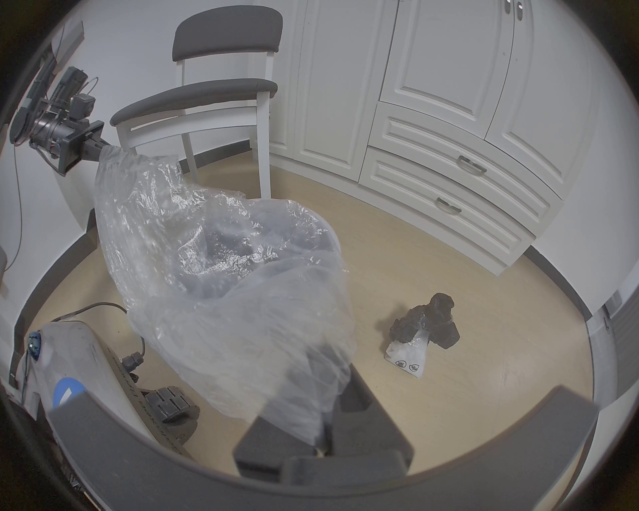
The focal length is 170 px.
Can you tell if the spot at pixel (447, 246) is more than 2 m away from the camera?
No.
Quick one: depth of the spot at pixel (461, 136)?
I'd estimate 0.402 m.
Which object has the greater depth, the spot at pixel (431, 117) or the spot at pixel (305, 98)?
The spot at pixel (305, 98) is more distant.
What's the z-distance of the spot at pixel (344, 231) from the camera?
It's about 0.637 m away.
What distance separates the spot at pixel (475, 234) from the camera?
Close to 0.558 m.
What's the camera's distance to the spot at pixel (208, 161)?
0.980 m from the camera.
